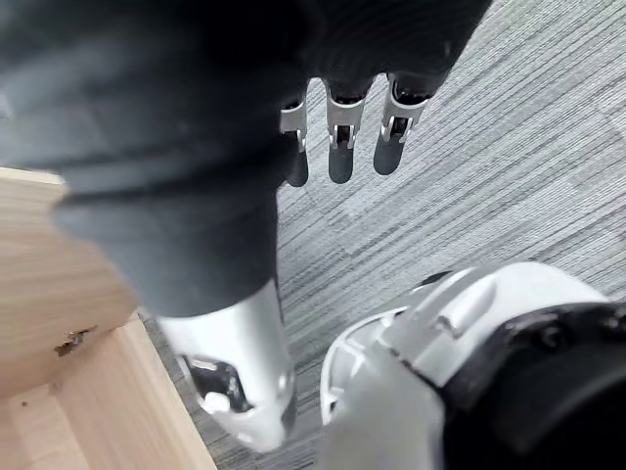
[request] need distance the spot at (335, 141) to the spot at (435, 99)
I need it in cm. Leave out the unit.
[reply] 40.2
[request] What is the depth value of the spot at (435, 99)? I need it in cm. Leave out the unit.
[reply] 47.4
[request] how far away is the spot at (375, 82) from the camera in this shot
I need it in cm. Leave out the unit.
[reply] 50.3
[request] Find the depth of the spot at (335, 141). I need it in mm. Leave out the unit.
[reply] 167
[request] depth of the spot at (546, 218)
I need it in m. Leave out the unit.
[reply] 0.440
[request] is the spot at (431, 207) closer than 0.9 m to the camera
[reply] yes
